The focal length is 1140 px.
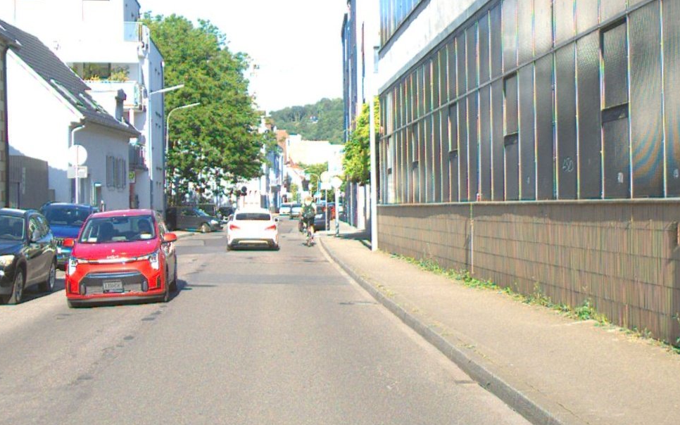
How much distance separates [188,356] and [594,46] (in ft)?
19.6

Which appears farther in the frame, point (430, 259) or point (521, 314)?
point (430, 259)

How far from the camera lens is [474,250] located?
20.3m

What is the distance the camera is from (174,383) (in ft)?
32.2

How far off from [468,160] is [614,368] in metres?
11.6

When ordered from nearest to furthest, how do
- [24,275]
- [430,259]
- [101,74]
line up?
[24,275] → [430,259] → [101,74]

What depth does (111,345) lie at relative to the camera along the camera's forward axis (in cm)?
1249

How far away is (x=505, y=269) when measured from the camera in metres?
17.9

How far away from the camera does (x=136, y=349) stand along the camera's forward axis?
478 inches

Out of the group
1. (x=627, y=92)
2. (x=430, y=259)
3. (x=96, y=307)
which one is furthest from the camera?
(x=430, y=259)

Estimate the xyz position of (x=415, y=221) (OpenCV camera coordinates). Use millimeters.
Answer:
(1818, 210, 27152)

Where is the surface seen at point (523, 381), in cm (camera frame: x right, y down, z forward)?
(149, 130, 924)

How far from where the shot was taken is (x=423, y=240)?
26.1 m

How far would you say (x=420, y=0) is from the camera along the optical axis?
1069 inches

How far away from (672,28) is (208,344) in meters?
5.90

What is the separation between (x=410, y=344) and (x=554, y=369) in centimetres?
333

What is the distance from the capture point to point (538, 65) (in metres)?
16.1

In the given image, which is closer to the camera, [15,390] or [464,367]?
[15,390]

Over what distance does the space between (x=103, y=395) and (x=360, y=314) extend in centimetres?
795

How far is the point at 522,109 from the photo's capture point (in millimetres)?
17057

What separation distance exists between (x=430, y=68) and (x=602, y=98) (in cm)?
1242

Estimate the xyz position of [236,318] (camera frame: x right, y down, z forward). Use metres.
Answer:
(-1.45, 1.41, 15.85)
